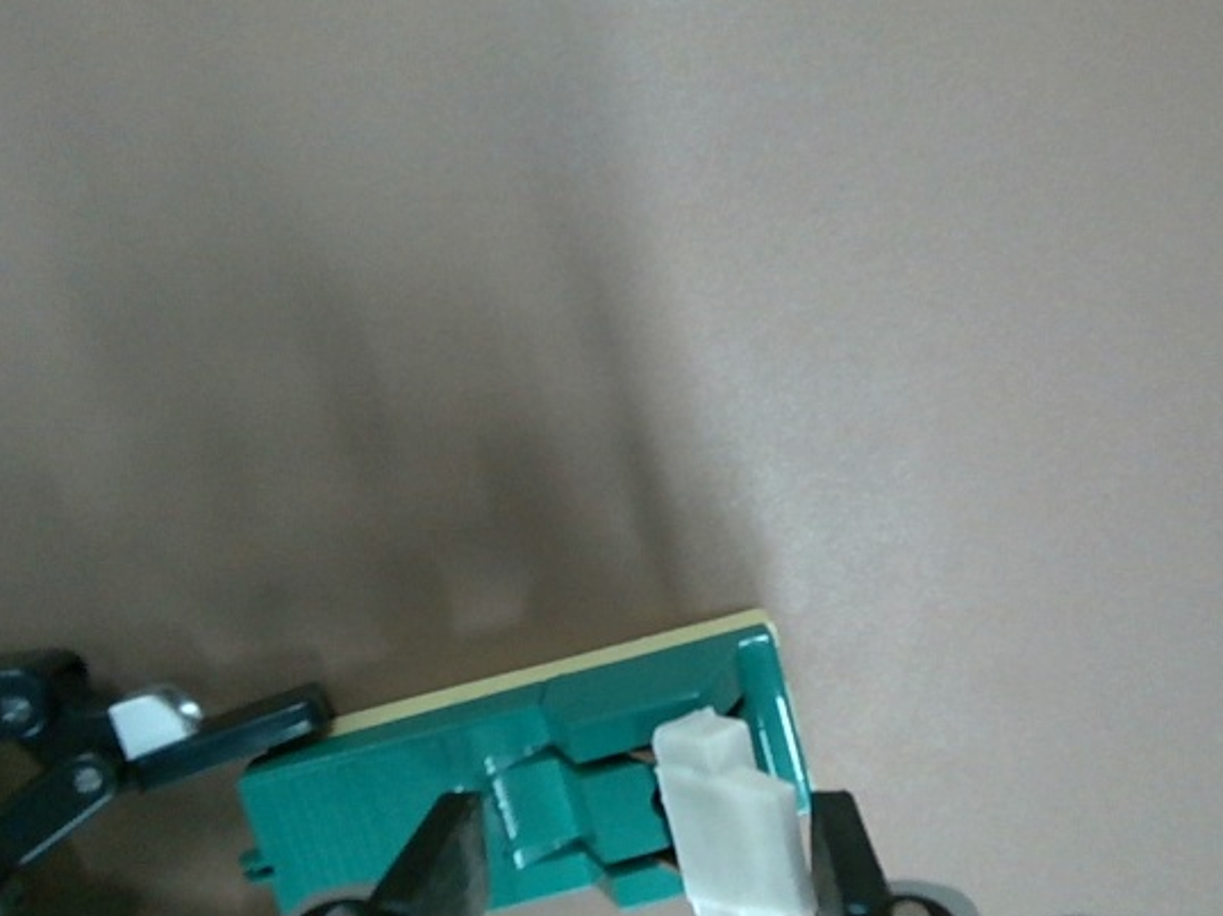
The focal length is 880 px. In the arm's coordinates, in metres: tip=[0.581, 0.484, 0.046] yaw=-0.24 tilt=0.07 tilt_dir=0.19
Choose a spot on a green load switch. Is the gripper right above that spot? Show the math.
Green load switch: pixel (551, 742)
Spot straight below the gripper: (638, 832)
Gap right in the image: about -0.019 m
Gap up in the image: about 0.013 m
Image right, in the arm's axes = (cos(yaw), sin(yaw)) = (cos(-0.24), sin(-0.24)) = (0.971, -0.238)
Image up, in the arm's axes = (-sin(yaw), cos(yaw)) = (0.238, 0.971)
Move = gap right * image right + gap up * image up = -0.019 * (0.971, -0.238) + 0.013 * (0.238, 0.971) = (-0.015, 0.017) m
Target = tip + move = (0.581, 0.484) + (-0.015, 0.017) = (0.566, 0.501) m
Distance to move = sqrt((-0.015)^2 + 0.017^2) = 0.023 m
Lined up (within 0.02 m)? 0.023 >= 0.02, so no
